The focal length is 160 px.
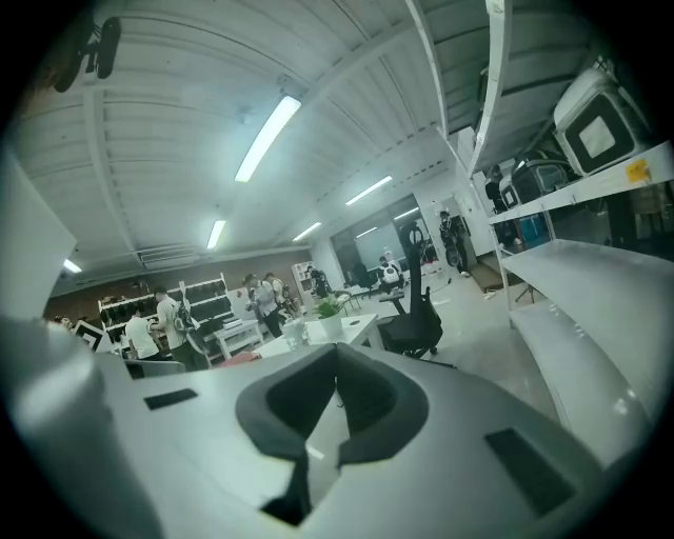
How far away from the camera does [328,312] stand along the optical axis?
2.178 feet

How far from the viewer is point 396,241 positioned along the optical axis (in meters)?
4.37

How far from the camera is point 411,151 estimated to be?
2.58 metres

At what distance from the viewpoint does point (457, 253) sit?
291.2 cm

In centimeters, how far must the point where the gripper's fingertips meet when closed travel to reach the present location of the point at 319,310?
58.4

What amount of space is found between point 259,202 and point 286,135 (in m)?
1.55

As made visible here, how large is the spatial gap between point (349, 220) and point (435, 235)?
2.57 metres

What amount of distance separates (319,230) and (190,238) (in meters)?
3.54

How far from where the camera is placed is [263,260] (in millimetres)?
4796

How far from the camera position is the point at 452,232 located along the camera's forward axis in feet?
9.85

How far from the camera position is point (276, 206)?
3224 millimetres

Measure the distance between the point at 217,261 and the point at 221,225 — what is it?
194.0 centimetres

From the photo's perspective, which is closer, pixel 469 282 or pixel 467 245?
pixel 469 282

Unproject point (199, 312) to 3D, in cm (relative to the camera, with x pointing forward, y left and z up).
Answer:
(274.9, 295.7, -97.0)

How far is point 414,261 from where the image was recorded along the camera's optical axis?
34.27 inches

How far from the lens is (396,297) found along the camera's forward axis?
1328 millimetres

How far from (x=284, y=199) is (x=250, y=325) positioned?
2480 mm

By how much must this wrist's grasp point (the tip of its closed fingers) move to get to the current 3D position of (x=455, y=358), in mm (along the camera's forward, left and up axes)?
(930, -1008, -711)

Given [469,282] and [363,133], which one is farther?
[469,282]

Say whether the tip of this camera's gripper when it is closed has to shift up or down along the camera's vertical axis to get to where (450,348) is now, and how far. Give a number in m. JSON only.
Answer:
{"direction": "down", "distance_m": 0.699}

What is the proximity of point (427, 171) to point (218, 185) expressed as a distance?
4698mm

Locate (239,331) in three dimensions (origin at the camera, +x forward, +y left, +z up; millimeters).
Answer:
(1862, 1297, -857)

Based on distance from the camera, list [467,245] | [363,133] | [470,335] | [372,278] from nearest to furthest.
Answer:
[470,335]
[363,133]
[467,245]
[372,278]

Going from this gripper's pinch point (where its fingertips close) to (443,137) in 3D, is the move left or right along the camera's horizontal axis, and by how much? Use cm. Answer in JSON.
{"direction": "right", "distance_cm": 98.1}

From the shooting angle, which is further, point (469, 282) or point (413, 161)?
point (413, 161)

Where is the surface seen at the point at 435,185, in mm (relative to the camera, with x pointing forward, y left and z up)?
(3550, -2645, 2177)

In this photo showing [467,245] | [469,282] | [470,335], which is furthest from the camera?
[467,245]
